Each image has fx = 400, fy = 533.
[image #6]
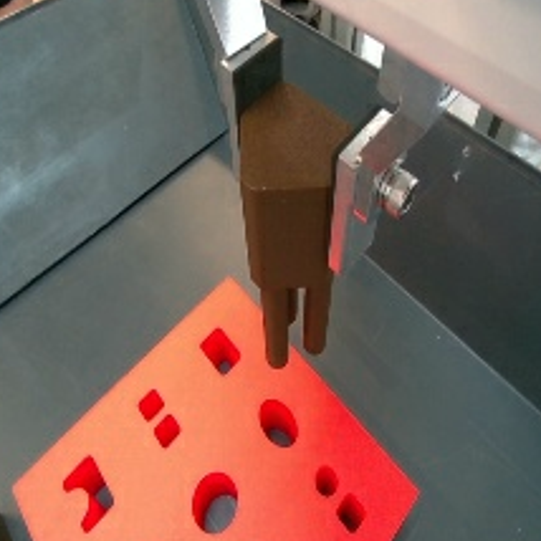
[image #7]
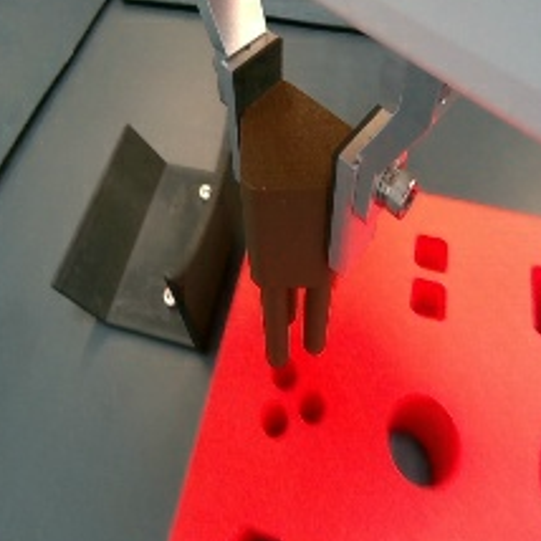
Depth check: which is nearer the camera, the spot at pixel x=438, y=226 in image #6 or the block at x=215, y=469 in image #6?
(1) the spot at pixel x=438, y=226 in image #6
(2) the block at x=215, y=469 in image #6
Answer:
(2)
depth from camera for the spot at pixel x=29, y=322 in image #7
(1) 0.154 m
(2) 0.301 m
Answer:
(2)
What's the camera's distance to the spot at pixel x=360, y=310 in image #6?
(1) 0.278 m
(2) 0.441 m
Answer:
(2)
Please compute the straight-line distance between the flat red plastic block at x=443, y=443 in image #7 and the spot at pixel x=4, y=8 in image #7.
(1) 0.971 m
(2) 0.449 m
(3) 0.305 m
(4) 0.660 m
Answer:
(2)
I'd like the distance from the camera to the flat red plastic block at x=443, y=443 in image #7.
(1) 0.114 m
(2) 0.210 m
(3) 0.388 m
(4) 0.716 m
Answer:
(2)
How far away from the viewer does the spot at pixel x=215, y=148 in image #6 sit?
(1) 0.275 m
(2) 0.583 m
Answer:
(2)
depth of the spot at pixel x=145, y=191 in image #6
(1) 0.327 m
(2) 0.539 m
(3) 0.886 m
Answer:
(2)
